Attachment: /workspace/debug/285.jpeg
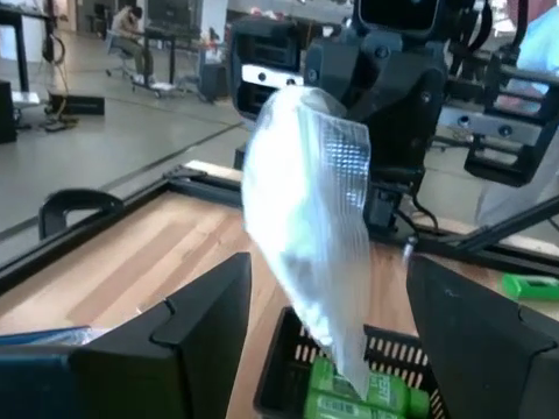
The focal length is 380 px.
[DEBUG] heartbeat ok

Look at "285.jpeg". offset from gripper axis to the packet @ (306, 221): left by 0.3 inches, up by 0.5 inches
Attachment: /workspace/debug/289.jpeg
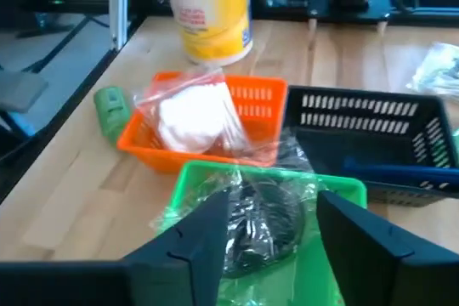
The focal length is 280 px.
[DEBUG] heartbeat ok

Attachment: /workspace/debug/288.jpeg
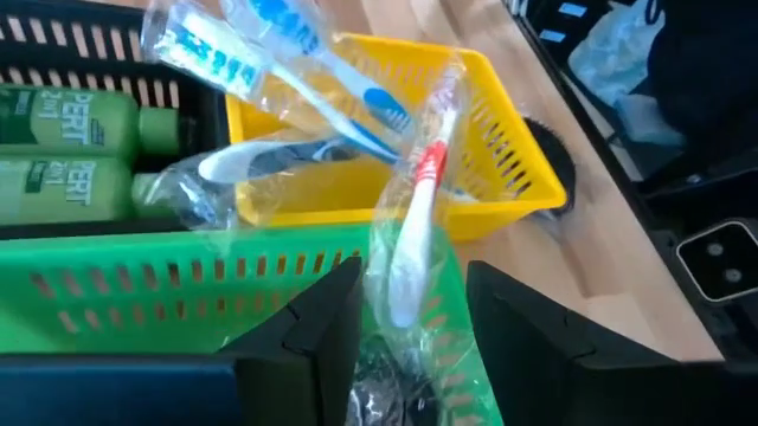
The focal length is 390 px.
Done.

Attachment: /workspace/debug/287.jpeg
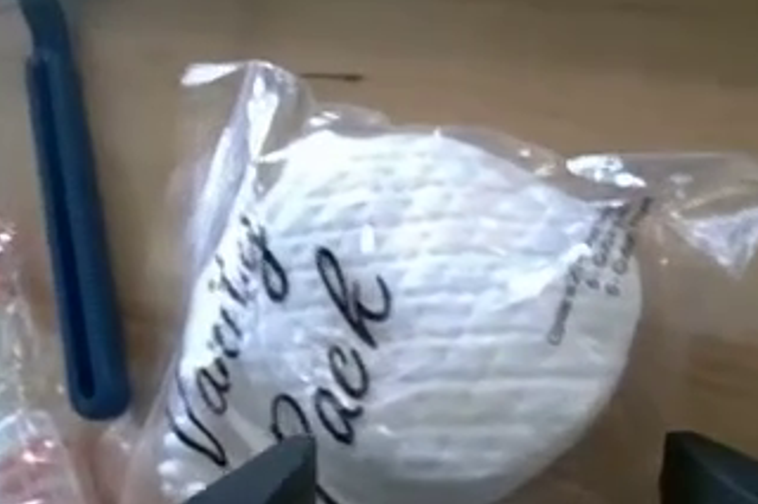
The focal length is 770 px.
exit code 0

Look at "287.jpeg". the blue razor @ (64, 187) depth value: 6.3 inches
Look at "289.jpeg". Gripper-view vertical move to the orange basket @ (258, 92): up
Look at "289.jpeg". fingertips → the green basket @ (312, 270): 6.1 inches
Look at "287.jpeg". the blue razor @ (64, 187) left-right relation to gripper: left
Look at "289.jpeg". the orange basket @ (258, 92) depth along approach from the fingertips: 8.5 inches
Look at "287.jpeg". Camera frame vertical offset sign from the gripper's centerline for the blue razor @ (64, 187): up
